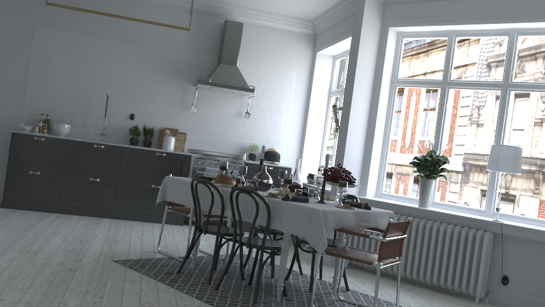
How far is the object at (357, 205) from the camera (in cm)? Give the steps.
Edges: (343, 203), (371, 207)
Actual size ≈ 24.3 cm
Apparent size = √((371 − 343)² + (207 − 203)²) = 28 px
Focal length ≈ 570 px
Distance from the camera = focal length × actual size ÷ apparent size = 570 × 24.3 ÷ 28 = 494.7 cm
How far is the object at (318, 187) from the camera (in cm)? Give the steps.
Edges: (321, 175), (316, 198)
Actual size ≈ 22.3 cm
Apparent size = √((321 − 316)² + (198 − 175)²) = 24 px
Distance from the camera = focal length × actual size ÷ apparent size = 570 × 22.3 ÷ 24 = 529.6 cm
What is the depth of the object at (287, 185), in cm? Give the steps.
Edges: (289, 174), (286, 194)
Actual size ≈ 17.8 cm
Apparent size = √((289 − 286)² + (194 − 174)²) = 20 px
Distance from the camera = focal length × actual size ÷ apparent size = 570 × 17.8 ÷ 20 = 507.3 cm
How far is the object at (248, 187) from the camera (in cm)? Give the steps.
Edges: (232, 186), (258, 189)
Actual size ≈ 23.3 cm
Apparent size = √((258 − 232)² + (189 − 186)²) = 26 px
Distance from the camera = focal length × actual size ÷ apparent size = 570 × 23.3 ÷ 26 = 510.8 cm
